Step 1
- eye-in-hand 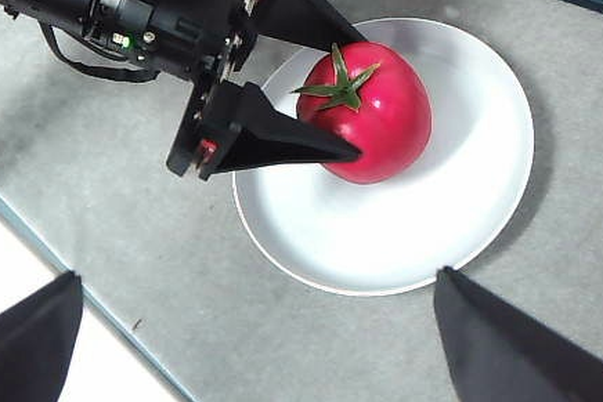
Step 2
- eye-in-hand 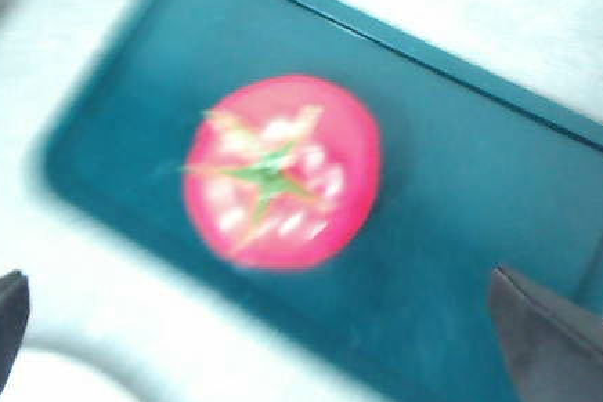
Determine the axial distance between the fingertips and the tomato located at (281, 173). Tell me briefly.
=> Approximately 10.9 cm.
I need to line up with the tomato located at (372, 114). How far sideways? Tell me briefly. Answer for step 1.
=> 6.0 cm right or so.
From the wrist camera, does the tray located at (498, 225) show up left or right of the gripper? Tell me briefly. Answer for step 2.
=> Pretty sure it's right.
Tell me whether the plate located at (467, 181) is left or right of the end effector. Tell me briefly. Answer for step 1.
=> Pretty sure it's right.
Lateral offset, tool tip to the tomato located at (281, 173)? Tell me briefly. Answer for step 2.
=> Roughly 0.8 cm right.
